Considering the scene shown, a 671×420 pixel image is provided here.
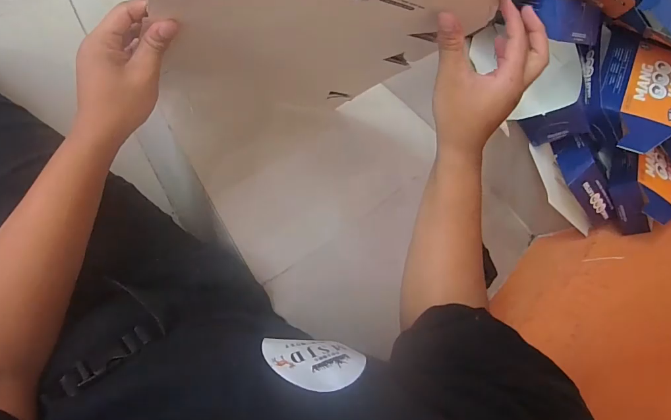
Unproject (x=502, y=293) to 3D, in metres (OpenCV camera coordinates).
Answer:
(0.311, 0.150, 0.688)

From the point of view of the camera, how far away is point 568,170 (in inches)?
22.15

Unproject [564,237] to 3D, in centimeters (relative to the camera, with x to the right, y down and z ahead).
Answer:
(46.9, 6.1, 72.8)

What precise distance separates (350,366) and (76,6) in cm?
68.6

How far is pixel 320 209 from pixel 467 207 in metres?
0.211

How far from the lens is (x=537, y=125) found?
55.1 centimetres

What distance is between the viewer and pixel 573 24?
0.461 m

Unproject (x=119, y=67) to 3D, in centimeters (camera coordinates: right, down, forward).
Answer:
(-16.6, -11.4, 27.3)

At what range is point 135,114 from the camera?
0.293 metres

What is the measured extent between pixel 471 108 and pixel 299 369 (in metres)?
0.250

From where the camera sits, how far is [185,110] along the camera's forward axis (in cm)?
44.9

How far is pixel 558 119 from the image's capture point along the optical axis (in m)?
0.521

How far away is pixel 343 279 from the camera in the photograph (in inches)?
21.23

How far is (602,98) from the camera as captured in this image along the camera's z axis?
20.31 inches

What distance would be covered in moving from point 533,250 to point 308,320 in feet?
1.615

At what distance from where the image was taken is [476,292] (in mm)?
415
